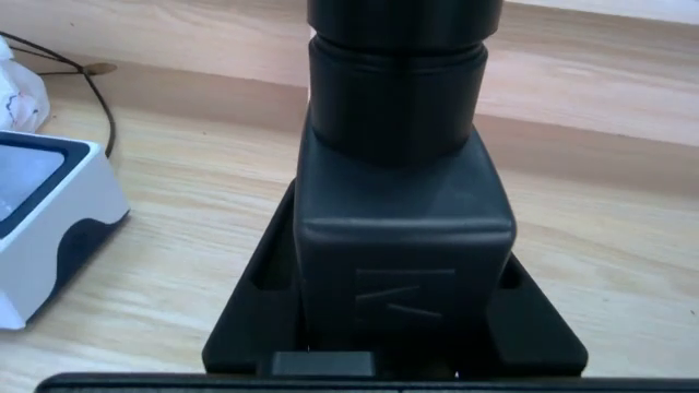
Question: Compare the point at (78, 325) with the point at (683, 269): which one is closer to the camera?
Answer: The point at (78, 325).

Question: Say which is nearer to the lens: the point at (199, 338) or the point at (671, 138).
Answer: The point at (199, 338).

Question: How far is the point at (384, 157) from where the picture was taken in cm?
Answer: 6.5 cm.

